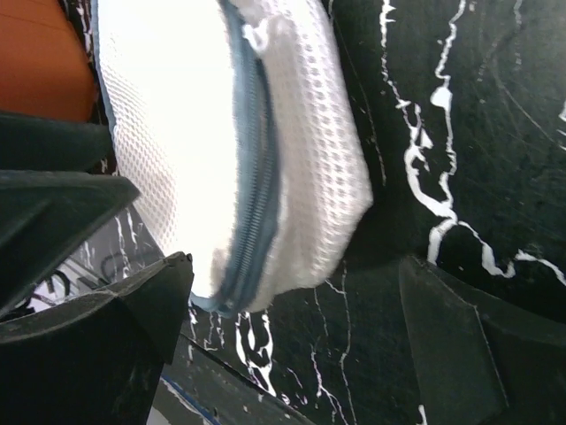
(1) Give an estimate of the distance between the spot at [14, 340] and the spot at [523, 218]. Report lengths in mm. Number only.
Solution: 131
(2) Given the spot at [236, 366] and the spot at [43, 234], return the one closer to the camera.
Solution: spot at [43, 234]
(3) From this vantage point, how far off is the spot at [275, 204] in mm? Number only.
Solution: 148
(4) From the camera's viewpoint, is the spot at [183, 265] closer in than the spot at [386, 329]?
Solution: Yes.
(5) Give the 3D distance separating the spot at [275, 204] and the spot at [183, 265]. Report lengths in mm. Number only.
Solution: 40
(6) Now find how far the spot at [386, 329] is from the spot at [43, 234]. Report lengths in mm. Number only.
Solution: 158
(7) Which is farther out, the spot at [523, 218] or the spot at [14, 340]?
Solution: spot at [523, 218]
